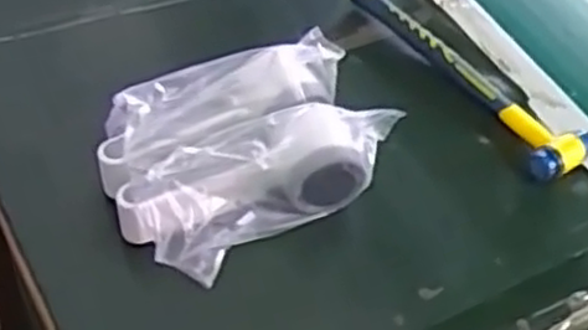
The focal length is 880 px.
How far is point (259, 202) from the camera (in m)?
0.546
